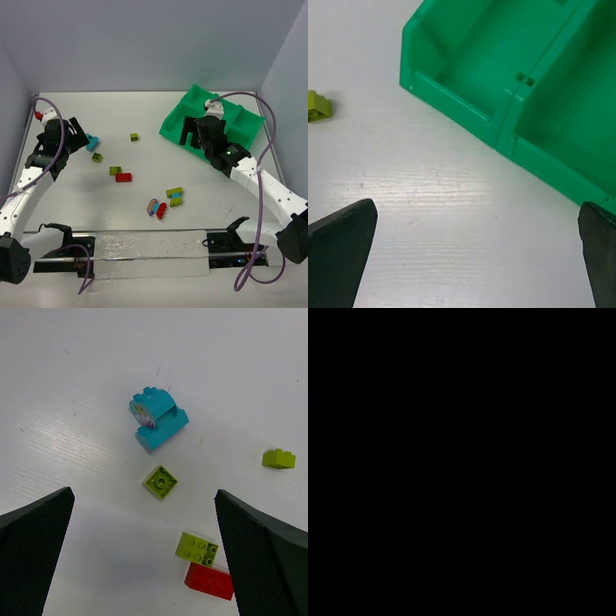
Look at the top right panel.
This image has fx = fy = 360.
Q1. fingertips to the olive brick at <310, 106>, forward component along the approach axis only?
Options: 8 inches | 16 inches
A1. 8 inches

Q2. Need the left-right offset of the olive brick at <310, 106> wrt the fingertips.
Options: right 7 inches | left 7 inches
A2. left 7 inches

